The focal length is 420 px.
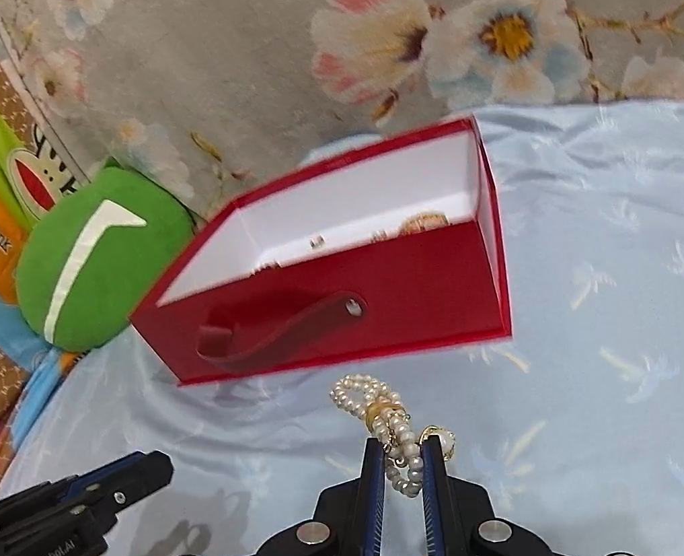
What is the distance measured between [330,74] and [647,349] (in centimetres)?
50.7

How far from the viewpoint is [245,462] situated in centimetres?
26.5

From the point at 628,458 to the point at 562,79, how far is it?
19.77 inches

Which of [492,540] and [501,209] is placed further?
[501,209]

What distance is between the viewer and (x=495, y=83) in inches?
19.45

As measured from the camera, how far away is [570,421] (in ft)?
0.617

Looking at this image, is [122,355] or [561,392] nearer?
[561,392]

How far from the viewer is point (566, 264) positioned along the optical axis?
11.70 inches

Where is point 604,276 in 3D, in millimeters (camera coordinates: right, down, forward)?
(195, -8, 268)

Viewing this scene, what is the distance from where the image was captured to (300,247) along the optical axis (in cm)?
53.2

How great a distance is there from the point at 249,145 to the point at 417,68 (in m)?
0.280

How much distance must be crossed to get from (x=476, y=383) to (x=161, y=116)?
0.627 meters

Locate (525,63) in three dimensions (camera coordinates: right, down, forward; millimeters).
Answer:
(224, -294, 459)

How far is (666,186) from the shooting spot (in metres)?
0.320

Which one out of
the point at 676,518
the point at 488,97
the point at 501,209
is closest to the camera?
the point at 676,518

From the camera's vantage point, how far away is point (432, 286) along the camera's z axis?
259 millimetres

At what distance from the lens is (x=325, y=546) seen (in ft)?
0.214

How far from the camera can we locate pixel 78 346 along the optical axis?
2.043 ft

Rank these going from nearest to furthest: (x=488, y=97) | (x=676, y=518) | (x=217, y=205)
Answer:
(x=676, y=518) < (x=488, y=97) < (x=217, y=205)

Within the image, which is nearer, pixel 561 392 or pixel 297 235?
pixel 561 392

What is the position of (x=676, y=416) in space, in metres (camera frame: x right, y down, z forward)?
(0.173, 0.066, 0.155)

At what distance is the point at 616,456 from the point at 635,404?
0.035 meters

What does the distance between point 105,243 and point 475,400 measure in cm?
64.8
